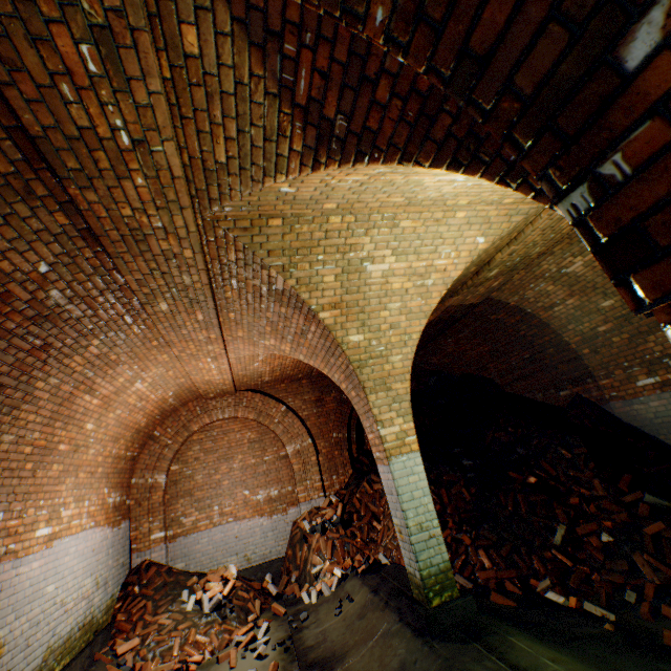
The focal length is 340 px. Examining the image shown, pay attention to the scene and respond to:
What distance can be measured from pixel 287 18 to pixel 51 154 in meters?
1.73

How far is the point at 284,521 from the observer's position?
8.71m

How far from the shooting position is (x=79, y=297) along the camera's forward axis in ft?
11.7

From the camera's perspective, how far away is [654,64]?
26.6 inches

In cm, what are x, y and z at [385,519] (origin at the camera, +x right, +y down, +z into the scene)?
(110, 407, 741)

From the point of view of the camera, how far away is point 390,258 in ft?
13.5

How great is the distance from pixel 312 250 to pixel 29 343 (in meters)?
3.15

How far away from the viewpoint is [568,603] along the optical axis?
14.2 feet

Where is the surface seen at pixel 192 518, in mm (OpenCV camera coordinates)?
(-3546, 4533, 8312)

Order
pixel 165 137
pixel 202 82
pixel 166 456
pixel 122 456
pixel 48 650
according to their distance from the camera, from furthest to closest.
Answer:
pixel 166 456
pixel 122 456
pixel 48 650
pixel 165 137
pixel 202 82

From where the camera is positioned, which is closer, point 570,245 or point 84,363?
point 84,363

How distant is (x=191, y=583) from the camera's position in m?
7.02

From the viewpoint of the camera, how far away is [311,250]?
3.73m

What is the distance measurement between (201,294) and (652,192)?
4.13m

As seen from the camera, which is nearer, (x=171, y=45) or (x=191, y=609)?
(x=171, y=45)

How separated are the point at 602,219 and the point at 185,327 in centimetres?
492

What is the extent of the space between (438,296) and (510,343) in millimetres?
4298

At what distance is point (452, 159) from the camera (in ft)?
6.05

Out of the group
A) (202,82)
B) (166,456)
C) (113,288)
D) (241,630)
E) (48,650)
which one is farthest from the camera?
(166,456)

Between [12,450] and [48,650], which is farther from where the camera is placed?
[48,650]

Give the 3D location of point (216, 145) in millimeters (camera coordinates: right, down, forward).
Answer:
(-865, -1383, 2438)

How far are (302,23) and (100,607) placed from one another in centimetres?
859

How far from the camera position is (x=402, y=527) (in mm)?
4242
